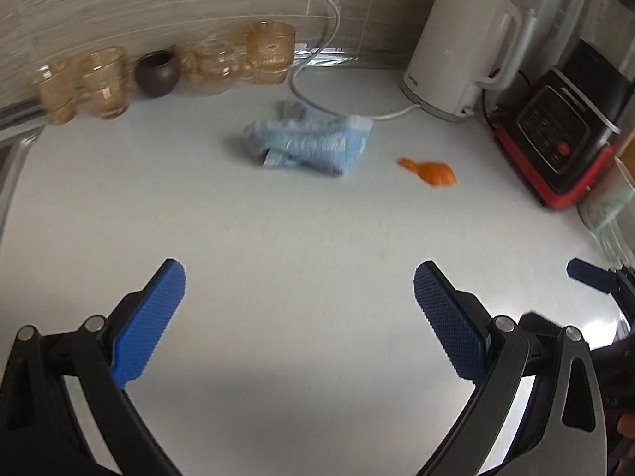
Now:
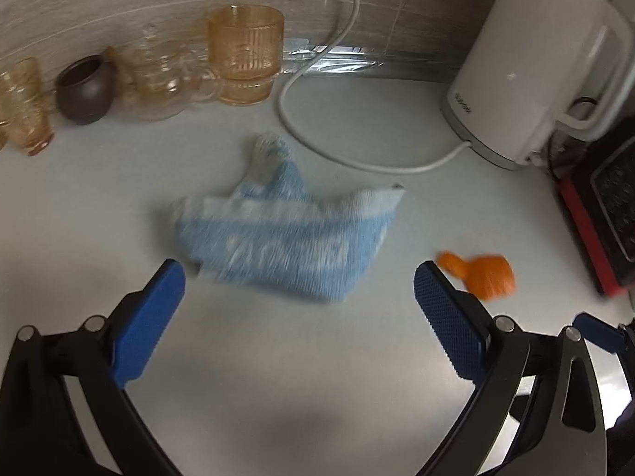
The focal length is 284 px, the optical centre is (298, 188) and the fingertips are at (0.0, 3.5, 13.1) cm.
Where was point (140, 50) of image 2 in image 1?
[203, 47]
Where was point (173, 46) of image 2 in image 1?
[226, 46]
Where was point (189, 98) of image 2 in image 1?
[237, 79]
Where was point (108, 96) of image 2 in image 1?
[175, 79]
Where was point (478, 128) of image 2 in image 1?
[425, 94]
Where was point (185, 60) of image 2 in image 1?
[234, 55]
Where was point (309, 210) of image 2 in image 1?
[323, 125]
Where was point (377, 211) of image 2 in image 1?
[359, 126]
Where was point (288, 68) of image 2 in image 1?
[294, 63]
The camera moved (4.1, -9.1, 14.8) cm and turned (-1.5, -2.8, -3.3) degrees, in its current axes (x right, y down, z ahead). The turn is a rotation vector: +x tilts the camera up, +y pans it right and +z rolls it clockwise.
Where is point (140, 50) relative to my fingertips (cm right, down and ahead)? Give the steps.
Match in image 1: (203, 47)
Lens distortion: too large to triangulate
Estimated depth ~ 21.1 cm
Right of the camera ~ -14.7 cm
Down from the camera ~ -12.8 cm
Offset = (right, down, depth) - fingertips = (-14.7, -12.8, 21.1) - (0.0, 3.5, 13.1) = (-14.7, -16.3, 8.0) cm
Between the fingers? no
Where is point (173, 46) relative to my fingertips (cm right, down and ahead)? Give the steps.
Match in image 1: (226, 46)
Lens distortion: too large to triangulate
Estimated depth ~ 22.4 cm
Right of the camera ~ -11.8 cm
Down from the camera ~ -13.3 cm
Offset = (right, down, depth) - fingertips = (-11.8, -13.3, 22.4) - (0.0, 3.5, 13.1) = (-11.8, -16.8, 9.3) cm
Between the fingers? no
